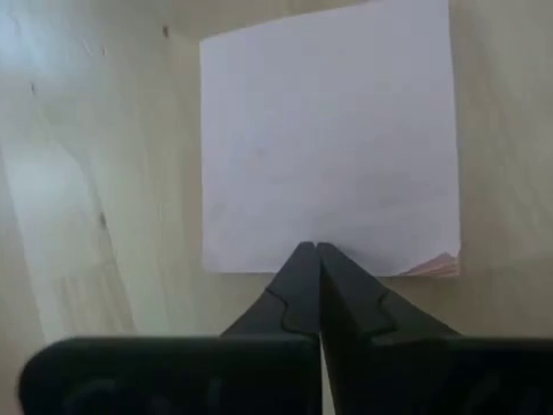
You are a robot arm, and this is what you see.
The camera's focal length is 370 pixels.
What's the z-distance of the surface at x=479, y=314 from the camera in centimeters? Answer in a sentence.
=> It's about 8.8 centimetres away.
Is the surface at x=301, y=314 farther from the camera than the surface at x=244, y=263? Yes or no?
=> no
Guess how far the surface at x=446, y=264 is from the lens. I need it in centimeters. Answer in a sentence.
=> The surface at x=446, y=264 sits about 9.0 centimetres away.
Depth estimate for the surface at x=365, y=127, please. I need it in centimeters. Tell me briefly.
=> Around 9.7 centimetres.
How far is the surface at x=365, y=127 away from the surface at x=446, y=264 in centimeters? Tell me briefly.
=> Roughly 4.0 centimetres.
